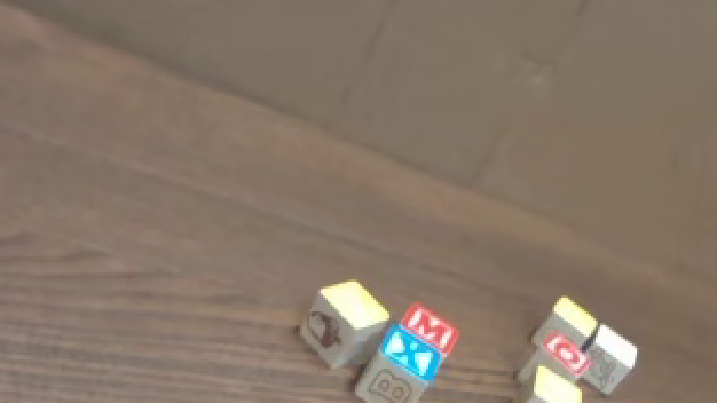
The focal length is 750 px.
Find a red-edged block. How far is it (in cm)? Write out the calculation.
Location: (424, 324)
Endpoints: (407, 311), (454, 343)
Span in the image = sqrt((454 - 407)**2 + (343 - 311)**2) = 57 px
Real span ~ 3.1 cm
Distance from the camera = focal length * real span / span in the image = 750 * 3.1 / 57 = 40.8 cm
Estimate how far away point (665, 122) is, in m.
0.697
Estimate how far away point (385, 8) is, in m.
0.585
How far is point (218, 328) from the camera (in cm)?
36.6
